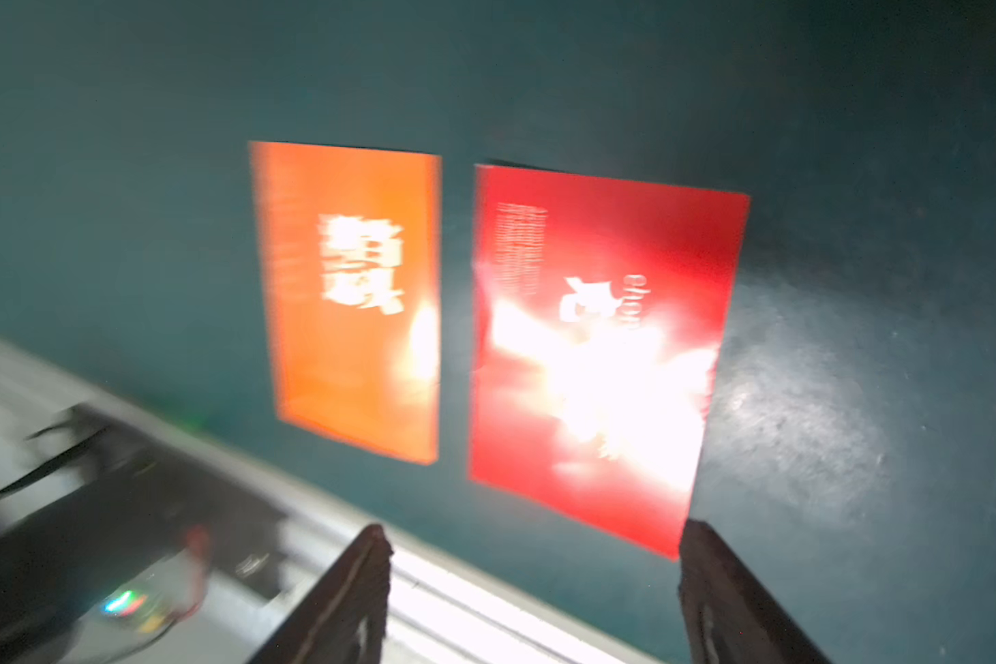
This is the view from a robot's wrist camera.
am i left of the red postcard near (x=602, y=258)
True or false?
true
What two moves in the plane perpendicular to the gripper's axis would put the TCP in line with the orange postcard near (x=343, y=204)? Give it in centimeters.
left: 9.0 cm, then up: 2.3 cm
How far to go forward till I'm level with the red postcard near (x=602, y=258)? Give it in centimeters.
~11.3 cm
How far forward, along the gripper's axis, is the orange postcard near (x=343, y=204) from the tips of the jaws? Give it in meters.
~0.160 m
